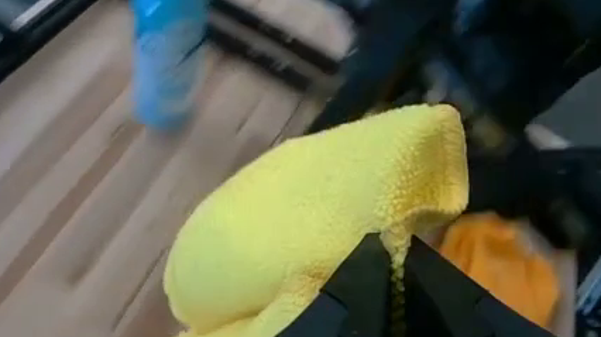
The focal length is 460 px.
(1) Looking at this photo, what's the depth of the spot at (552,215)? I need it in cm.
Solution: It's 60.0 centimeters away.
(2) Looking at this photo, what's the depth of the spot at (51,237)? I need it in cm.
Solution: It's 44.4 centimeters away.
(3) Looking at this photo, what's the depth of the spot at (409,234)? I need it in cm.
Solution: It's 10.1 centimeters away.
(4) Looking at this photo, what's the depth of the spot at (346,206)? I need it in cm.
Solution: It's 11.7 centimeters away.
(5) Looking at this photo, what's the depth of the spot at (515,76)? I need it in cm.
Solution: It's 20.8 centimeters away.
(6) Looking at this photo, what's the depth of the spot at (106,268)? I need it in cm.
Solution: It's 44.3 centimeters away.
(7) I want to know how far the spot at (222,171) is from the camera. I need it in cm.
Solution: 52.7 centimeters or so.
